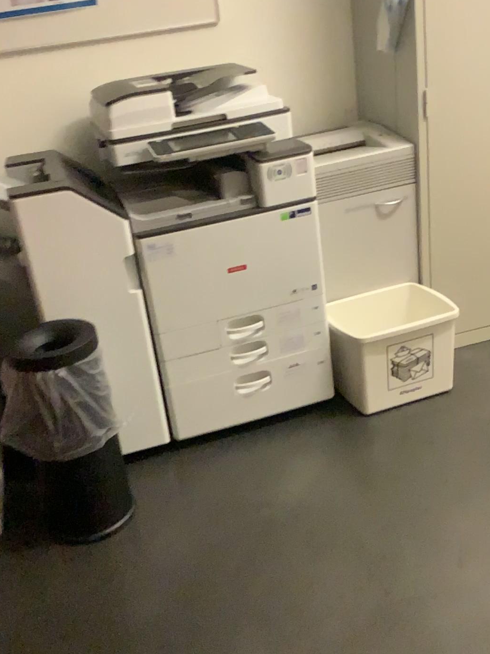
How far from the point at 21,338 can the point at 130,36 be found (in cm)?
118

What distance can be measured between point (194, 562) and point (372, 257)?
4.18 ft

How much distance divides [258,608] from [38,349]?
0.89 meters

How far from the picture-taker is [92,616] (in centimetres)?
190

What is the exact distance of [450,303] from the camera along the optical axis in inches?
111

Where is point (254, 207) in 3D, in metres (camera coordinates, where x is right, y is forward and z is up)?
(0.03, 2.28, 0.36)

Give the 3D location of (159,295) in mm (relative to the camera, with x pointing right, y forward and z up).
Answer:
(-262, 2291, 94)

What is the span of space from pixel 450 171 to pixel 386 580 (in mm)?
1447

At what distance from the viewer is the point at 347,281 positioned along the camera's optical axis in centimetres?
272

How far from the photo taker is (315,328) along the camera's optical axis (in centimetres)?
249

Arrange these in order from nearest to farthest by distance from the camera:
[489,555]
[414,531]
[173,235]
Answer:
[489,555]
[414,531]
[173,235]

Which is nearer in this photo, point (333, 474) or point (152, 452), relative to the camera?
point (333, 474)

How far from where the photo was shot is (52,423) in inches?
78.0

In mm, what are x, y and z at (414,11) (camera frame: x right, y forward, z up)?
(539, 2371, 999)

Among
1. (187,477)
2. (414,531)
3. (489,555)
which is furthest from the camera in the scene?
(187,477)

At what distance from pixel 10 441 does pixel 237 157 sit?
1.06m

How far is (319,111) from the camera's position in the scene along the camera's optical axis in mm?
2925

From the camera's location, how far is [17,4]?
2.48 m

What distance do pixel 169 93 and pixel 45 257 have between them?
645 millimetres

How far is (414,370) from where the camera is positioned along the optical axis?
2.58 meters

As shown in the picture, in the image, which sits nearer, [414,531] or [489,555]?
[489,555]

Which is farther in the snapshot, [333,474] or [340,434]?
[340,434]

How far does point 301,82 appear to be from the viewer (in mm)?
2875
